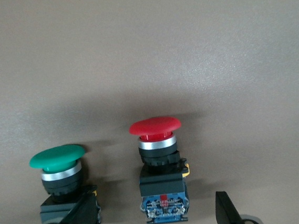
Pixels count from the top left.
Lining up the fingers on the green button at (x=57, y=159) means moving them 0.074 m left and 0.033 m up.
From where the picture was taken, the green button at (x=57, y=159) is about 0.152 m away.
